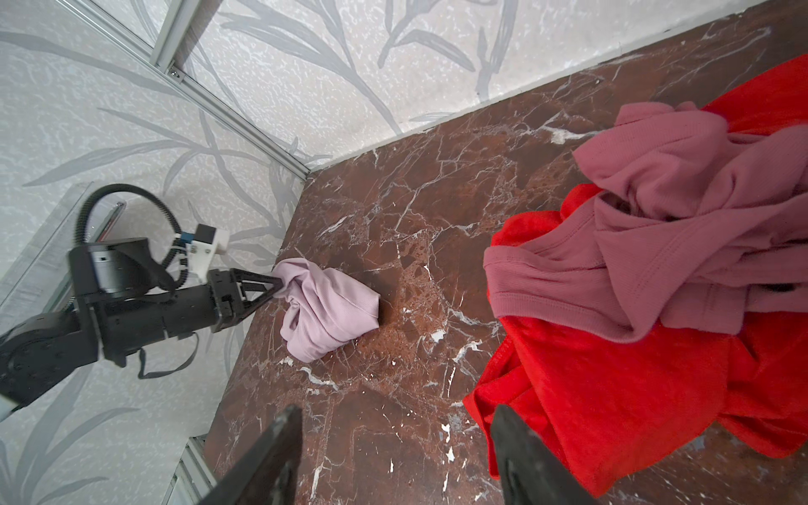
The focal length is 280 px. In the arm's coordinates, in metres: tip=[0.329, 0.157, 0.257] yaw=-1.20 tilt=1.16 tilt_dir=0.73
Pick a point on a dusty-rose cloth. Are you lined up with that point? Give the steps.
Dusty-rose cloth: at (655, 219)
Spot straight below the gripper: (560, 436)
Gap right in the picture ≈ 0.116 m
Gap up in the picture ≈ 0.117 m
Picture right, in the arm's axes = (cos(yaw), sin(yaw)) = (cos(-1.20), sin(-1.20)) = (0.362, -0.932)
Picture up, in the arm's axes = (-sin(yaw), cos(yaw)) = (0.932, 0.362)
Move = gap right × picture right + gap up × picture up = 0.116 × (0.362, -0.932) + 0.117 × (0.932, 0.362) = (0.151, -0.066) m
Target = tip + move = (0.329, 0.157) + (0.151, -0.066) = (0.480, 0.091) m
Distance to move = √(0.151² + (-0.066)²) = 0.165 m
Lined up (within 0.02 m)? 0.165 ≥ 0.02, so no
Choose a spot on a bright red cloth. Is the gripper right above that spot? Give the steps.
Bright red cloth: at (613, 394)
Spot straight below the gripper: (560, 436)
Gap right in the picture ≈ 0.054 m
Gap up in the picture ≈ 0.021 m
Picture right, in the arm's axes = (cos(yaw), sin(yaw)) = (cos(-1.20), sin(-1.20)) = (0.362, -0.932)
Picture up, in the arm's axes = (-sin(yaw), cos(yaw)) = (0.932, 0.362)
Move = gap right × picture right + gap up × picture up = 0.054 × (0.362, -0.932) + 0.021 × (0.932, 0.362) = (0.039, -0.043) m
Target = tip + move = (0.329, 0.157) + (0.039, -0.043) = (0.368, 0.114) m
Distance to move = √(0.039² + (-0.043)²) = 0.058 m
Lined up (within 0.02 m)? 0.058 ≥ 0.02, so no
